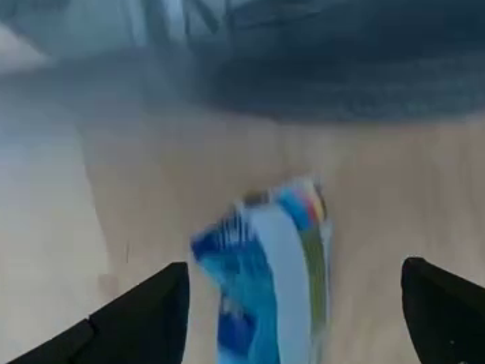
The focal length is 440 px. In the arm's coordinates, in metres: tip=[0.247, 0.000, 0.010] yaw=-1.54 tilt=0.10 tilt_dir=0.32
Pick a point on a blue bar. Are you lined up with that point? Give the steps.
Blue bar: pixel (269, 308)
Going straight down, the gripper lands at: (292, 272)
Offset right in the picture ≈ -0.006 m
Offset up in the picture ≈ -0.010 m
Picture right, in the arm's axes = (cos(yaw), sin(yaw)) = (cos(-1.54), sin(-1.54)) = (0.031, -1.000)
Picture up, in the arm's axes = (-sin(yaw), cos(yaw)) = (1.000, 0.031)
Move = offset right · picture right + offset up · picture up = -0.006 · (0.031, -1.000) + (-0.010) · (1.000, 0.031) = (-0.010, 0.006) m
New position = tip + move = (0.247, 0.000) + (-0.010, 0.006) = (0.237, 0.006) m
Length of the move = √((-0.010)² + 0.006²) = 0.012 m
Lined up (within 0.02 m)? 0.012 < 0.02, so yes
